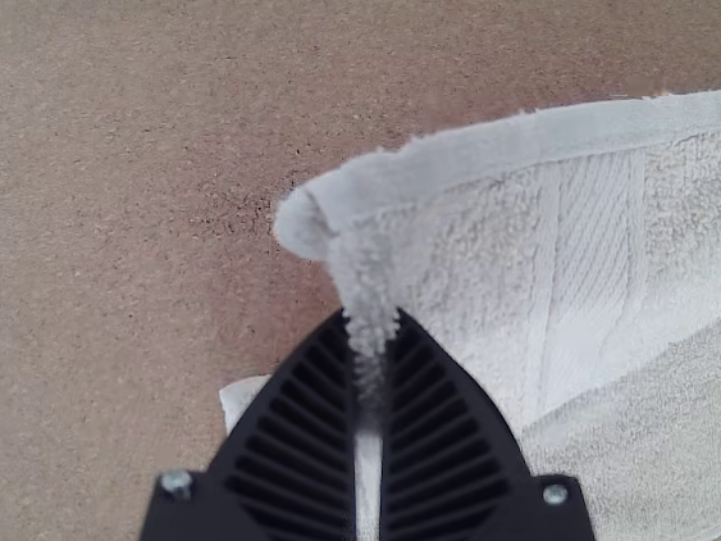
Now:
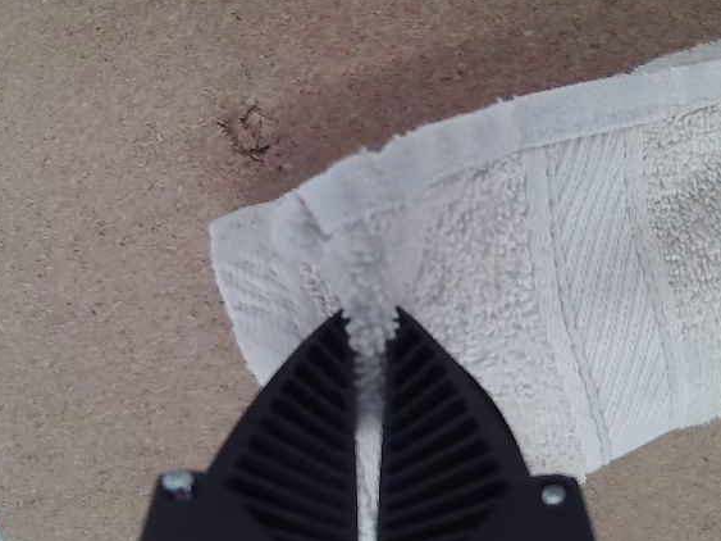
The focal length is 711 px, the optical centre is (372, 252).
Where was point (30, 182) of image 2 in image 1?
[69, 433]
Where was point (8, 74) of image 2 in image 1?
[44, 335]
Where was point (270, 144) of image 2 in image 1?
hidden
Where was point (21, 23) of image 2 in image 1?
[54, 290]
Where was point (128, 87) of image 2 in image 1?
[158, 374]
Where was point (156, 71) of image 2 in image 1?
[182, 364]
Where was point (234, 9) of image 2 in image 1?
[248, 322]
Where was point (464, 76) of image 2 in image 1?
hidden
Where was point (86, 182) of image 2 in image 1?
[121, 444]
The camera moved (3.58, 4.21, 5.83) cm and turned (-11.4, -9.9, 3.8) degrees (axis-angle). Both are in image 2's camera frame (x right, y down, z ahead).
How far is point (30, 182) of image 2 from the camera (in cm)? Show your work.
In image 1: (69, 433)
Lens distortion: too large to triangulate
Estimated depth ≈ 17.8 cm
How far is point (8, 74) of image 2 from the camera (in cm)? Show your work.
In image 1: (44, 335)
Lens distortion: too large to triangulate
Estimated depth ≈ 17.8 cm
